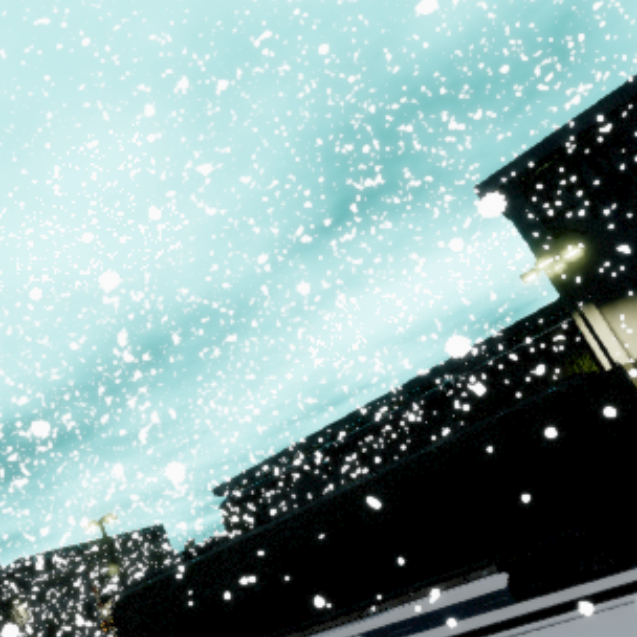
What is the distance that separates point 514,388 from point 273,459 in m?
21.4

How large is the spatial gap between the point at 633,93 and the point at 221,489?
3802 centimetres

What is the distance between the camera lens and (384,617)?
73.7 ft

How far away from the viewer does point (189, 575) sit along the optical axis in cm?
1894

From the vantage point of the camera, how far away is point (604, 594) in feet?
41.6

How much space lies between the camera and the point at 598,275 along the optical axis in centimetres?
3382

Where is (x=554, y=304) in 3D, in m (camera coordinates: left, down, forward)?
(-13.33, -0.42, 43.35)

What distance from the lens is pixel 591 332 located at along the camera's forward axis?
98.5 feet

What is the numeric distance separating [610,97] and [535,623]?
26.8m

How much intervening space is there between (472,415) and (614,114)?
50.8 ft

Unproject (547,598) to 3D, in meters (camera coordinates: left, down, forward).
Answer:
(-4.35, 5.62, 13.82)

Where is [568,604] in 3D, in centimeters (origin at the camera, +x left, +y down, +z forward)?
(-441, 533, 1289)

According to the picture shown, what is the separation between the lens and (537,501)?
14464 mm

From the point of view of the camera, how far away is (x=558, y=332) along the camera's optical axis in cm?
4246

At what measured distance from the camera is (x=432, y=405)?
45761 mm

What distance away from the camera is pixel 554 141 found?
34300 millimetres

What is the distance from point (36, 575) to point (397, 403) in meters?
50.4
